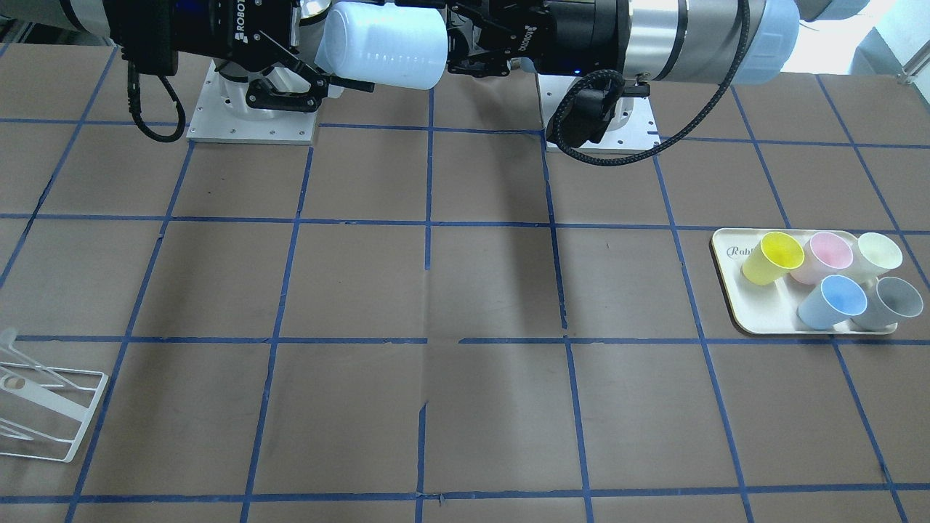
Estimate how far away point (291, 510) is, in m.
0.716
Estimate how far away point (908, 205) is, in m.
1.043
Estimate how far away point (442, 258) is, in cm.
93.4
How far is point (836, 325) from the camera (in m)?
0.876
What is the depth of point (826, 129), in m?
1.148
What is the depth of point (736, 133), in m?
1.128
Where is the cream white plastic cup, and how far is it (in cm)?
(874, 255), 92.0 cm
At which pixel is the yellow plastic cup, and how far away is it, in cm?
(776, 253), 92.0 cm
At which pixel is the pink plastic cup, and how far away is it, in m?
(825, 253), 0.919 m
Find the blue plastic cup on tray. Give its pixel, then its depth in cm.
(835, 298), 87.1 cm
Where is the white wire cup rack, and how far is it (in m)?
(44, 412), 0.761 m
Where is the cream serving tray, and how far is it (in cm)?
(772, 308), 90.7 cm
